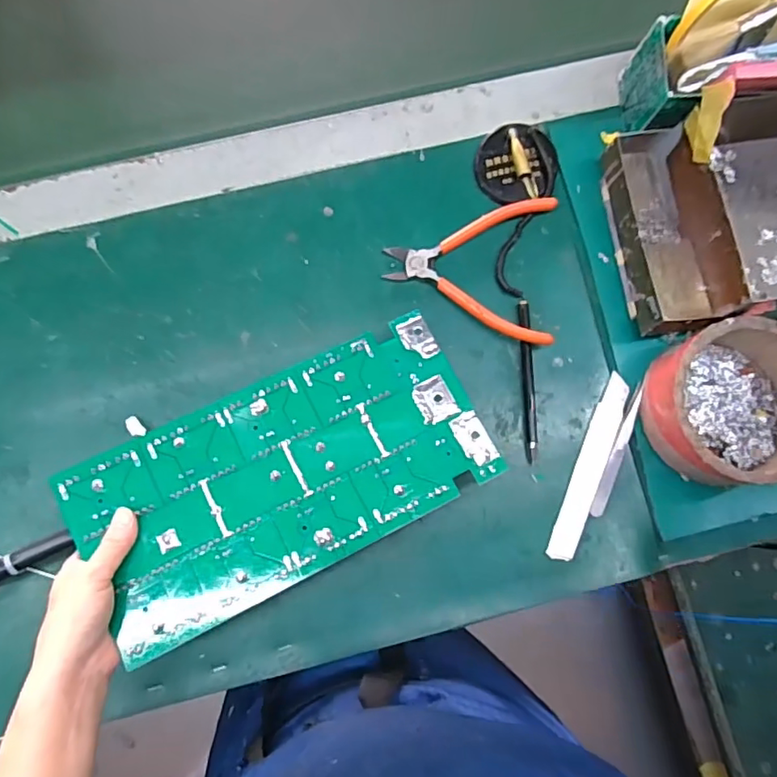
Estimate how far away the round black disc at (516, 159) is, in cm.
47.0
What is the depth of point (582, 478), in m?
0.444
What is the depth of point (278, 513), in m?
0.382
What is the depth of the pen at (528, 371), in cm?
45.6
